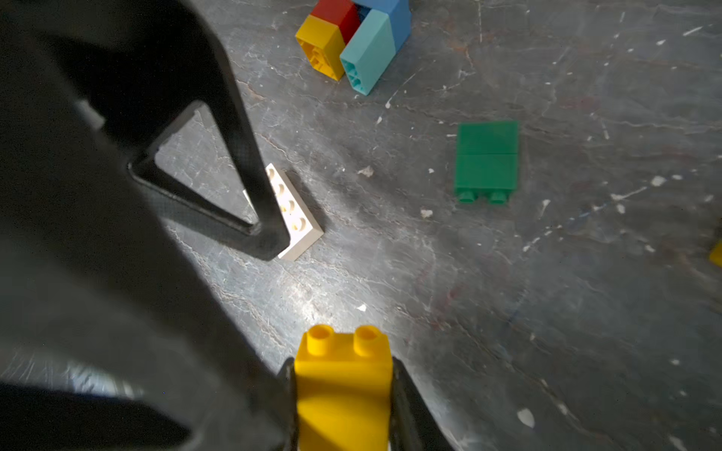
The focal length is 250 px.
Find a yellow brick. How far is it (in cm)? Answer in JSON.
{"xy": [344, 365], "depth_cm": 7.9}
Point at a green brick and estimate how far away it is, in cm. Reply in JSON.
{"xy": [490, 138], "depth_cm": 14.6}
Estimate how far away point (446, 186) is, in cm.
16.5
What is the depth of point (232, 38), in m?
0.27
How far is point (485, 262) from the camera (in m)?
0.15
